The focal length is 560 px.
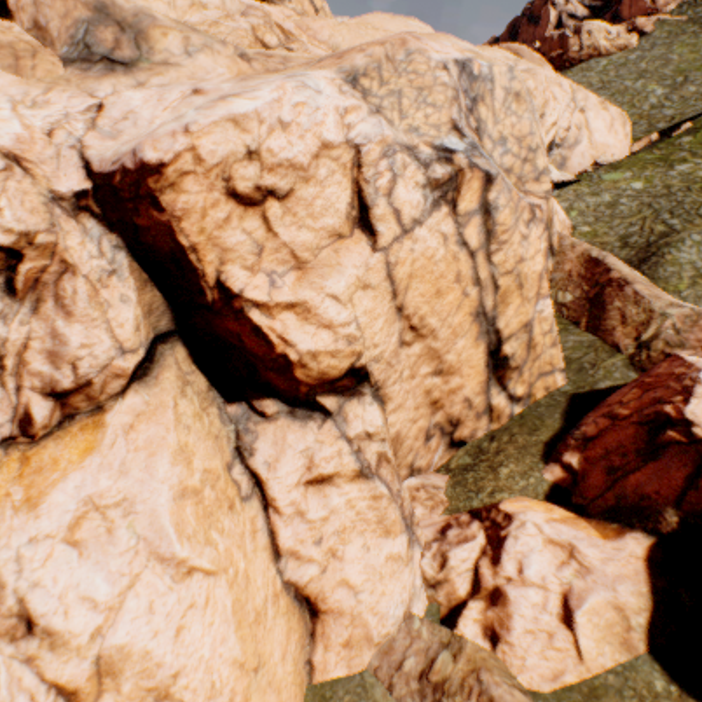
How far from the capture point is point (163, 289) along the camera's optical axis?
16539 millimetres

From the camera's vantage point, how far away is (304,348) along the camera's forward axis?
16.2m

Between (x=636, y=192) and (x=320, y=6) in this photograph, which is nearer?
(x=636, y=192)

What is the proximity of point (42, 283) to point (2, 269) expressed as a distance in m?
1.04

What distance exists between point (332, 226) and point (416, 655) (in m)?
12.3

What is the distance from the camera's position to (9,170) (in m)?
14.7

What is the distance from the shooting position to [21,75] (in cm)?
2030

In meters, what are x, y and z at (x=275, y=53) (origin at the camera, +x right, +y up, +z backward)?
(-3.45, 13.52, -23.85)

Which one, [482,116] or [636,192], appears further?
[636,192]

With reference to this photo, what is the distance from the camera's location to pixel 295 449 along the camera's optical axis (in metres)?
17.3

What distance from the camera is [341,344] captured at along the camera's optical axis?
16.7 m

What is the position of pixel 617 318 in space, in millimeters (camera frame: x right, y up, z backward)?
(12771, 1704, -27551)

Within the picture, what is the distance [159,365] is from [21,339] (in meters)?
3.78

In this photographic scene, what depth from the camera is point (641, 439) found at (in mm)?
20279

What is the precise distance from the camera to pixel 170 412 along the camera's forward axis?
16.3m

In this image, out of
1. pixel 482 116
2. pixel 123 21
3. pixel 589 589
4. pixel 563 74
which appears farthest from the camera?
pixel 563 74

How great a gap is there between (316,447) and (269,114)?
9.95m

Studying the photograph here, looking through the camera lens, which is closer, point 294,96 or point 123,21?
point 294,96

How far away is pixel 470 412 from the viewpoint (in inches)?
903

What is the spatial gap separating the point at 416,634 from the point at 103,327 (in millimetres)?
12191

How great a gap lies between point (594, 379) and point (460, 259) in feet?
35.0

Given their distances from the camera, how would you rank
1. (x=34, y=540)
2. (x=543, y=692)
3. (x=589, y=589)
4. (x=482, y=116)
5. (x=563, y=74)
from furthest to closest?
1. (x=563, y=74)
2. (x=482, y=116)
3. (x=589, y=589)
4. (x=543, y=692)
5. (x=34, y=540)

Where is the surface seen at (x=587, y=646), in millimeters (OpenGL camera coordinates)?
(6309, -7828, -16316)
